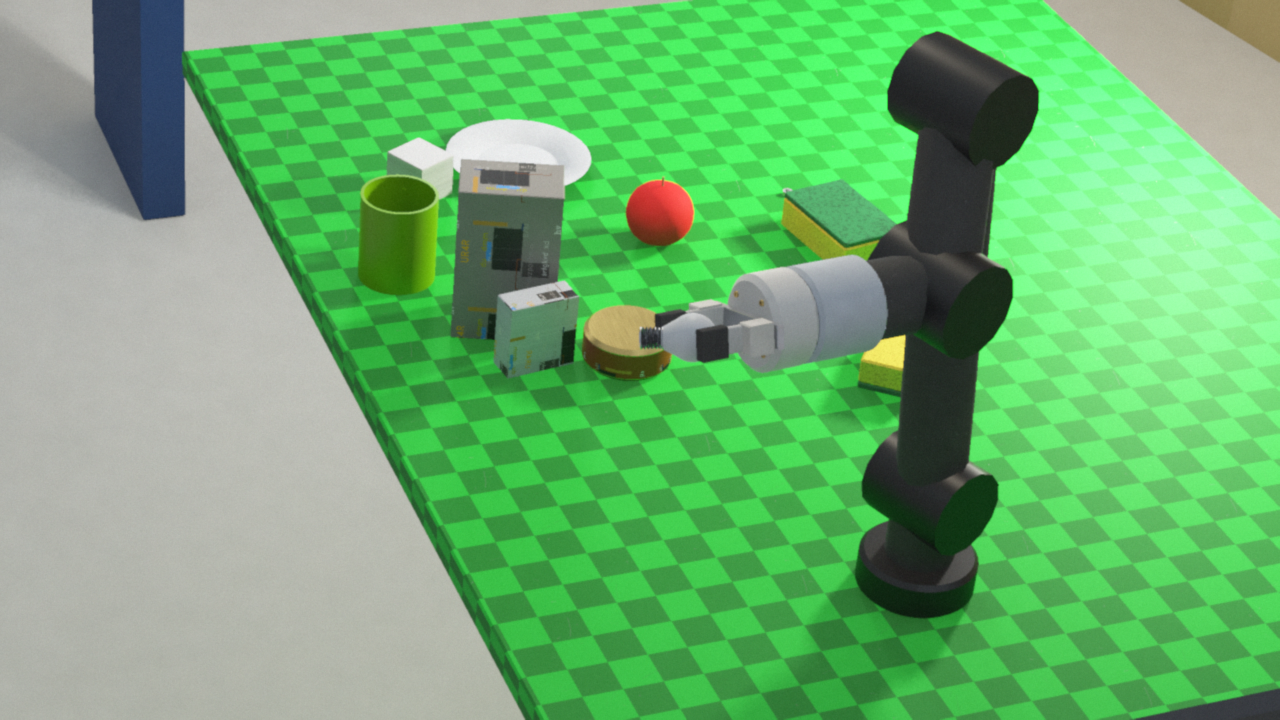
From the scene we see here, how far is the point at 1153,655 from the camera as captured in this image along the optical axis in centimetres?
236.1

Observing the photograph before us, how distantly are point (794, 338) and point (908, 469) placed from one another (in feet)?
1.08

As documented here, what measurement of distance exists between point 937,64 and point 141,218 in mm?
2691

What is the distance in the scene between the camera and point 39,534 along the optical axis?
12.704ft

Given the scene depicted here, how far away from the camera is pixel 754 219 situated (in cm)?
290.9

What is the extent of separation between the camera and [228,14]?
5.22 metres

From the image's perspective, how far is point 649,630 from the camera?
2332 millimetres

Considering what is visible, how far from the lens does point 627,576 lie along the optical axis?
2.39m

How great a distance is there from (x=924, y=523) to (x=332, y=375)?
206.1 centimetres

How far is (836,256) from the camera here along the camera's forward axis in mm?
2827

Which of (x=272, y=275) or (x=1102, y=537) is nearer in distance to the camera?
(x=1102, y=537)

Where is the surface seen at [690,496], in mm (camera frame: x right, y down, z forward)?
(45, 121, 2494)

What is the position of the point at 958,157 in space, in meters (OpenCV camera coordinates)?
(0.237, -0.151, 2.100)

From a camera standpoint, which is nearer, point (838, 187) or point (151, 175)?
point (838, 187)

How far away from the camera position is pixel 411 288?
273.0 cm

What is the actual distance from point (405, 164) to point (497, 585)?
0.64 metres

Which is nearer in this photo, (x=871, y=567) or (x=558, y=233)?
(x=871, y=567)
